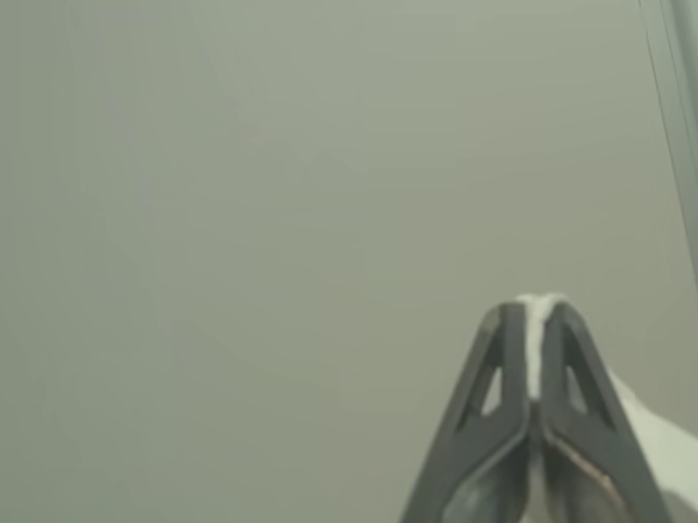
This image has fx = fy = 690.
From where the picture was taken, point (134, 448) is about 18.6 inches away.
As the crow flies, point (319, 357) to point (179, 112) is 6.9 inches.
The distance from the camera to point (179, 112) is 18.4 inches.
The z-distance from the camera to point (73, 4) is 18.5 inches.
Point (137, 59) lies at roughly 18.4 inches from the camera.
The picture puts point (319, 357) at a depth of 18.2 inches.
